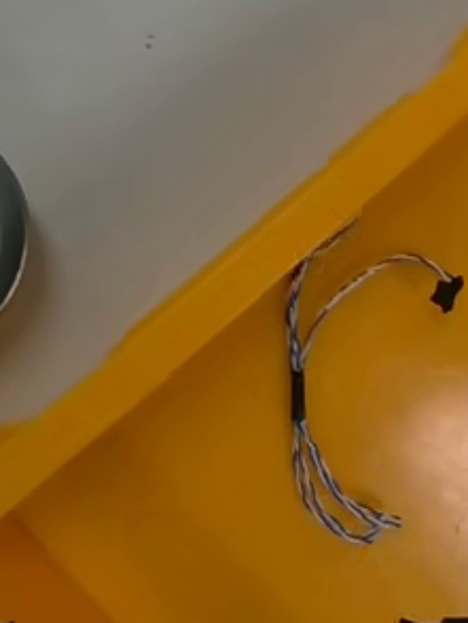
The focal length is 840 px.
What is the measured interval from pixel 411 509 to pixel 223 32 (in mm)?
199

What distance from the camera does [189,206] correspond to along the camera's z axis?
0.31 meters

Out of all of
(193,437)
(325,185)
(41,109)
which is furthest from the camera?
(193,437)

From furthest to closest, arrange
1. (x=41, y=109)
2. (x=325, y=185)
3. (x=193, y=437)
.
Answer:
1. (x=193, y=437)
2. (x=41, y=109)
3. (x=325, y=185)

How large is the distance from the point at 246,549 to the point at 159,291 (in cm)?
10.5

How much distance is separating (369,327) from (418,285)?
0.083ft

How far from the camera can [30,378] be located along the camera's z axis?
308 millimetres

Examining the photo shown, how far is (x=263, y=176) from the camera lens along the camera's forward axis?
31.3cm

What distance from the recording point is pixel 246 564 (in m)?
0.33

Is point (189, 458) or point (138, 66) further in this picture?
point (189, 458)

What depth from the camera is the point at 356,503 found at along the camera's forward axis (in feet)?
1.09

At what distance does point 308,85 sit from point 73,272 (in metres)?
0.11

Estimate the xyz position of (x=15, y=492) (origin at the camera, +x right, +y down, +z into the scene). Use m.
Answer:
(-0.064, 0.052, 0.247)

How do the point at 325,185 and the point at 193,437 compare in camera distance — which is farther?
the point at 193,437

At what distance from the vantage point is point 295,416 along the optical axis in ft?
1.06

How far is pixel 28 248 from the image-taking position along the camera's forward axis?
11.86 inches

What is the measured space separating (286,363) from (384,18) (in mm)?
137

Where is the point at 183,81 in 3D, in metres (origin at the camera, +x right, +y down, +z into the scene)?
(-0.019, -0.085, 0.302)

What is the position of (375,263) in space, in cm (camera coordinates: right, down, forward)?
(5.4, -1.9, 32.1)

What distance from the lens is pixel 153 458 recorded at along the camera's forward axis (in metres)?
0.32

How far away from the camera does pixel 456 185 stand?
0.33 meters

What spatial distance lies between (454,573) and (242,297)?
17.0 cm
